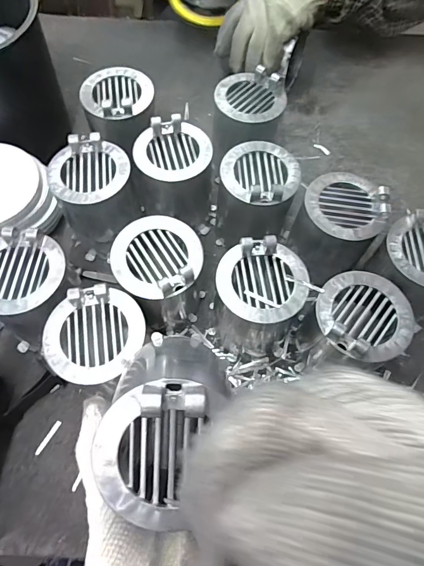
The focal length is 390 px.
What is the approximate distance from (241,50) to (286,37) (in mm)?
67

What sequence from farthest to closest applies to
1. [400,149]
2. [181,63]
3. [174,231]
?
[181,63]
[400,149]
[174,231]

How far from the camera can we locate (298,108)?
637 millimetres

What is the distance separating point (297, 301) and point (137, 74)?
1.182 ft

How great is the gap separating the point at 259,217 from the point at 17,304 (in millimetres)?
271

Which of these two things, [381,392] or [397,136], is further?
[397,136]

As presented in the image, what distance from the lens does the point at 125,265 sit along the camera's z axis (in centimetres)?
37.4

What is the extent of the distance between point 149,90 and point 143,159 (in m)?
0.113

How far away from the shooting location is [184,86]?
0.668 m

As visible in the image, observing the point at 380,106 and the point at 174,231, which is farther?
the point at 380,106

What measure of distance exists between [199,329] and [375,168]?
36.7 cm

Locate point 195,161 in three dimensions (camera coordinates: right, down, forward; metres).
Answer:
(-0.018, -0.134, 0.435)

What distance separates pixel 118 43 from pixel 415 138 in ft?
1.756

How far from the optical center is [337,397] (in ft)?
0.430

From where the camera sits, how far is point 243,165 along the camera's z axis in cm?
43.5

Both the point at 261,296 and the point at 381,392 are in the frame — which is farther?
the point at 261,296

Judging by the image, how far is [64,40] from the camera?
2.284 feet

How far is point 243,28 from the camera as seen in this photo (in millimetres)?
563

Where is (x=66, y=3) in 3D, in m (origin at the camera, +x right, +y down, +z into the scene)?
(-0.721, -1.382, 1.942)

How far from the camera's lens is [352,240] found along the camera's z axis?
1.294 feet

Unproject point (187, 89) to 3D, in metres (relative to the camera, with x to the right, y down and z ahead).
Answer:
(-0.042, -0.326, 0.662)

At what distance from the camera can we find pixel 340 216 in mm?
410

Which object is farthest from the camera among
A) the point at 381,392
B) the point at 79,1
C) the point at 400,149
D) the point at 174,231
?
the point at 79,1
